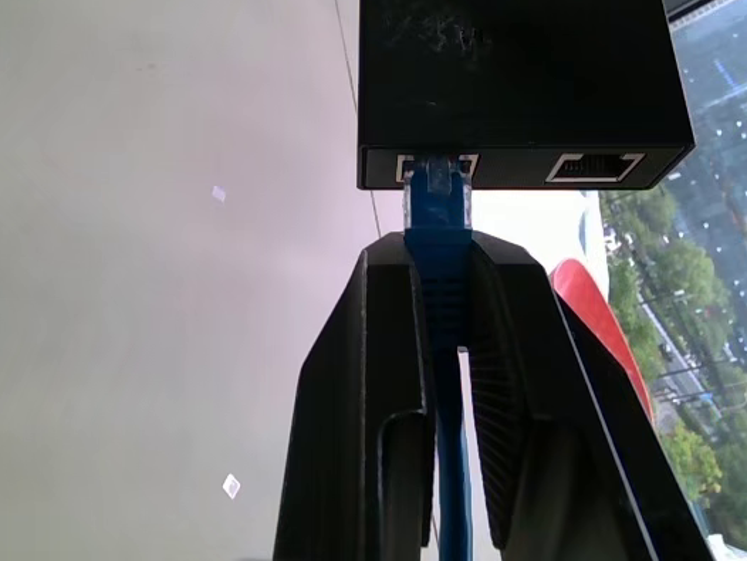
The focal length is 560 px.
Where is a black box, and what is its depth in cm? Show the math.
Position in the image: (521, 60)
Edge pixels: (360, 66), (676, 66)
Size in the image = 676 − 360 = 316 px
Actual size ≈ 5.6 cm
Depth = focal length × actual size ÷ size in the image = 560 × 5.6 ÷ 316 = 9.9 cm
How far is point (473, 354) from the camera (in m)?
0.082
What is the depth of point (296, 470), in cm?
6.0
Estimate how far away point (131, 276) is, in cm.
16.5
